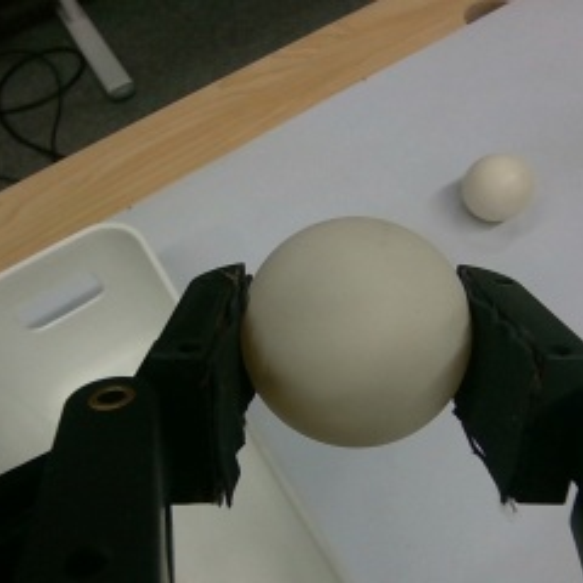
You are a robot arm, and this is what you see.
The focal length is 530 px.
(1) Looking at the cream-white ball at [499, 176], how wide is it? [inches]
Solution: The cream-white ball at [499, 176] is roughly 1.6 inches across.
